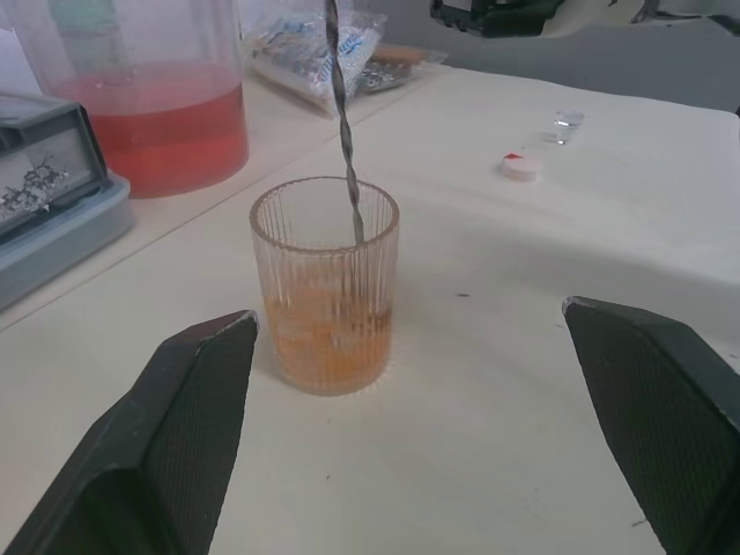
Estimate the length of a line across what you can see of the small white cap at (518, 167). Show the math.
True span ≈ 3.7 cm
Endpoints: (501, 164), (541, 171)
Span in the image = √((541 − 501)² + (171 − 164)²) = 41 px
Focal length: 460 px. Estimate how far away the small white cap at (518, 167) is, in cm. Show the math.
Distance from the camera = focal length × true span ÷ span in the image = 460 × 3.7 ÷ 41 = 41.5 cm
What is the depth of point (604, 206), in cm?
38.8
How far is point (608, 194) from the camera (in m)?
0.404
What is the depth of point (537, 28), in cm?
18.9
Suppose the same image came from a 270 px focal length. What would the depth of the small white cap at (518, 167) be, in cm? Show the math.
Distance from the camera = focal length × true span ÷ span in the image = 270 × 3.7 ÷ 41 = 24.4 cm
